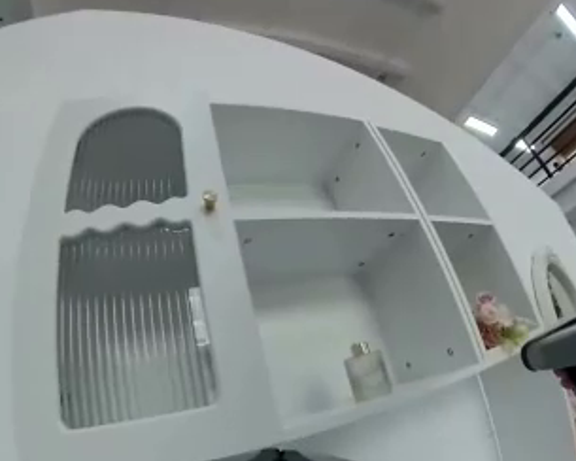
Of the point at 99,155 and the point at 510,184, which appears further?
the point at 510,184

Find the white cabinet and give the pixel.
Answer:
(27, 216)

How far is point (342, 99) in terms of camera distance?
1.333 metres

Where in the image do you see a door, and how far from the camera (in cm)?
[133,305], 30.8 cm

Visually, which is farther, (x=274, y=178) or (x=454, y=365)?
(x=274, y=178)

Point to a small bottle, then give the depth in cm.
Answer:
(367, 369), 40.9 cm

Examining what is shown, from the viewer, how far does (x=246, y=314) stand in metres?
0.330

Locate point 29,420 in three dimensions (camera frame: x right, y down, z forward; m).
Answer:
(-0.275, 0.176, 0.186)

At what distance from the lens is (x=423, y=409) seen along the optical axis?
1.900 feet

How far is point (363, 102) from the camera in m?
1.391

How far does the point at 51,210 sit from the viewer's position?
34.4cm

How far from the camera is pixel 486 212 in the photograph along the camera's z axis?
0.702m

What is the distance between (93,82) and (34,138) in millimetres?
350

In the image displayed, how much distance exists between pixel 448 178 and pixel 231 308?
30.35 inches

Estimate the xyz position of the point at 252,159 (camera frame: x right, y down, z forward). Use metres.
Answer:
(-0.089, -0.182, 0.746)

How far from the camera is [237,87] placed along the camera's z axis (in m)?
1.115

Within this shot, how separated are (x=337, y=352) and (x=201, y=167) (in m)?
0.470

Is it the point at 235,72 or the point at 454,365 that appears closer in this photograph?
the point at 454,365

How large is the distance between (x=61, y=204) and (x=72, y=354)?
0.218 m

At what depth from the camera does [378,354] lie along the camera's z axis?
16.97 inches
